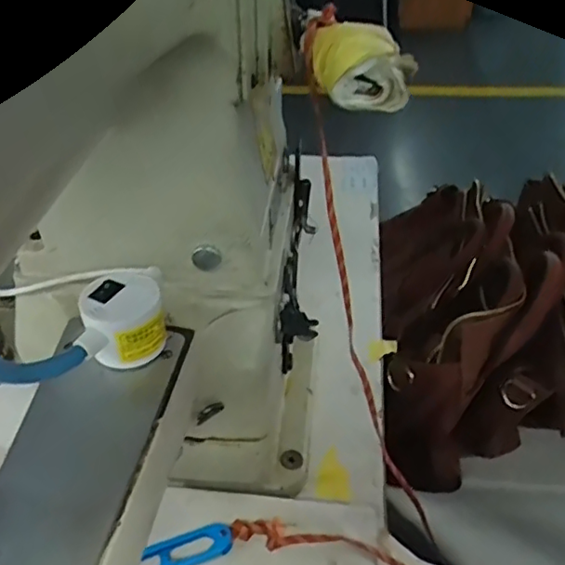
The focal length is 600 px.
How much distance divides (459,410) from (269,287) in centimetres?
29.7

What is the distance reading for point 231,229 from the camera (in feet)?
0.987

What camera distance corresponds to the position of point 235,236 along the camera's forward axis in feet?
0.993

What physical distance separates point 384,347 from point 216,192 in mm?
269

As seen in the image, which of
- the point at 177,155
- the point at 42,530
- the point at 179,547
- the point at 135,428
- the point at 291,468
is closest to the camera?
the point at 42,530

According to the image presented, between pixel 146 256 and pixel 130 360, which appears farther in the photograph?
pixel 146 256

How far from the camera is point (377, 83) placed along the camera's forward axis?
254 millimetres

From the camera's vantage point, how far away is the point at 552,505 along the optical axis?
2.165ft

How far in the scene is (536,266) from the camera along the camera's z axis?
1.865ft

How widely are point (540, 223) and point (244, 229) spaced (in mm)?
489

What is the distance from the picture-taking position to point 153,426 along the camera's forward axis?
262 mm

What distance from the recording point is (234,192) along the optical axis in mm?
290

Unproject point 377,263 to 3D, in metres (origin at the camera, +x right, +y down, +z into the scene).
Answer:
(0.093, -0.019, 0.589)

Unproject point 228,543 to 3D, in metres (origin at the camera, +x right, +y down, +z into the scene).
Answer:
(-0.031, 0.151, 0.350)

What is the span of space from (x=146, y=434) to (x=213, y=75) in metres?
0.153

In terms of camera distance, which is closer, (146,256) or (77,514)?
(77,514)

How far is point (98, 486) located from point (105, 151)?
151 mm

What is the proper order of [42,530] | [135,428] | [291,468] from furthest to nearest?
[291,468] > [135,428] > [42,530]

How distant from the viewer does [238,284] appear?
12.54 inches

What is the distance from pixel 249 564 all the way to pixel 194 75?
10.35 inches

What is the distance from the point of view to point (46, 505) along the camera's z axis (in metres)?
0.230

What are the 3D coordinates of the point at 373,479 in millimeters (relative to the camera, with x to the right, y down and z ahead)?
(63, 136, 418)

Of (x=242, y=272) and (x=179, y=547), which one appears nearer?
(x=242, y=272)
